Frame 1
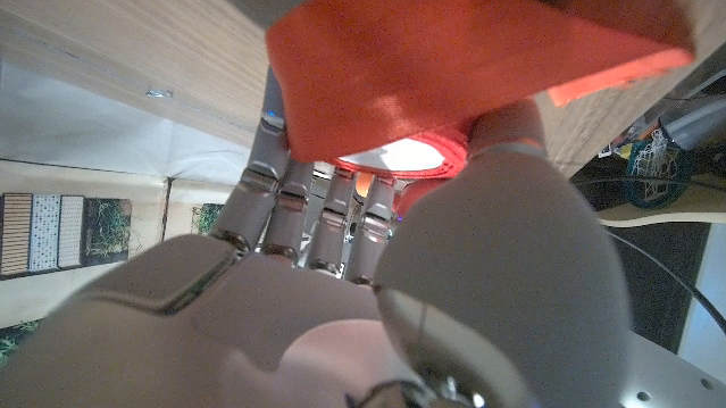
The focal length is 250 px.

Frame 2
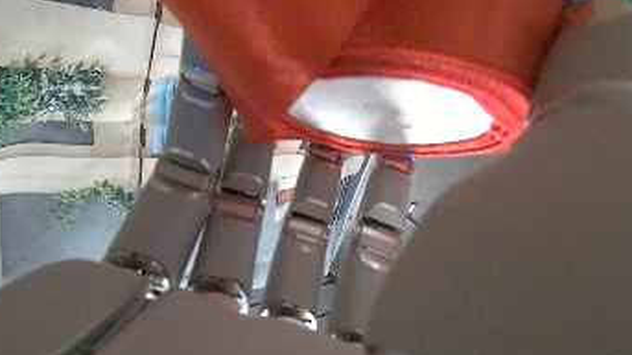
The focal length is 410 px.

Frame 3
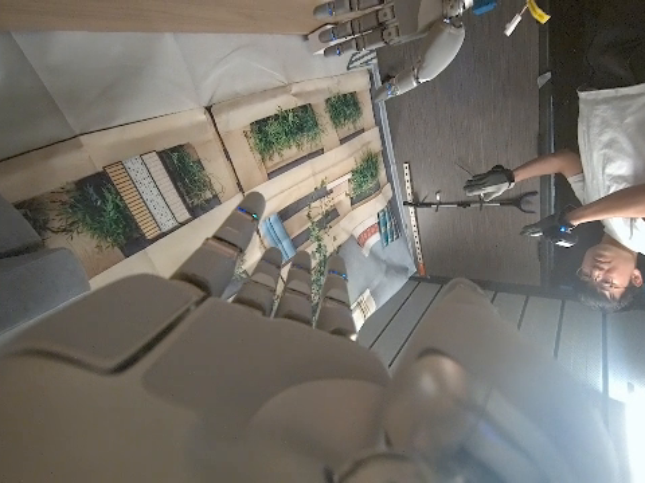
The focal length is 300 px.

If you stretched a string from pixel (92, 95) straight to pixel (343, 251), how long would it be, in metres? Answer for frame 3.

0.673

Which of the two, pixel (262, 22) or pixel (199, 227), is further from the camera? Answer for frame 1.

pixel (199, 227)

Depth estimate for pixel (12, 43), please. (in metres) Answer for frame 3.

0.444

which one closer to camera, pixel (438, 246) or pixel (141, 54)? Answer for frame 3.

pixel (141, 54)

